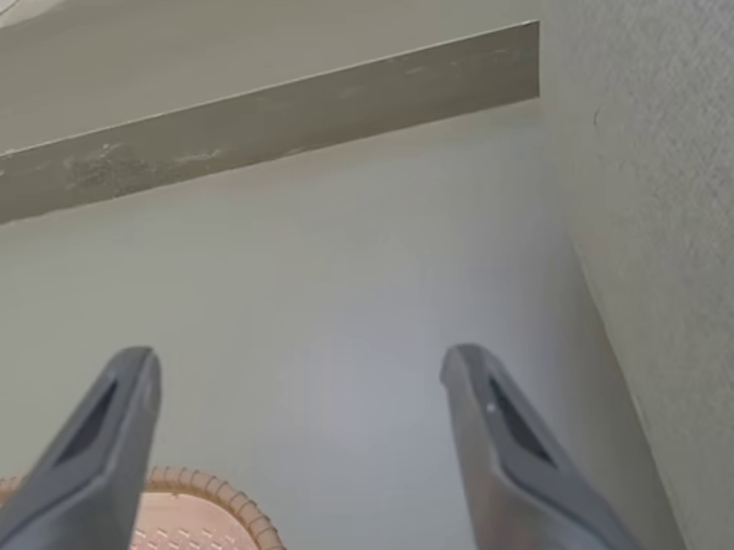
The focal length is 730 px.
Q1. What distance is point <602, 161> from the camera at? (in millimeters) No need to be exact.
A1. 298

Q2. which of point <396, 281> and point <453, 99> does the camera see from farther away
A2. point <453, 99>

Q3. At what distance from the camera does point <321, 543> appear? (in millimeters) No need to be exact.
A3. 420

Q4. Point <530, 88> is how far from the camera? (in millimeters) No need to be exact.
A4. 623

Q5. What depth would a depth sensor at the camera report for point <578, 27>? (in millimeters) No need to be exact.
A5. 313

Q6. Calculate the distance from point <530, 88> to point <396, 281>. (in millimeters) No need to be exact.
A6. 213

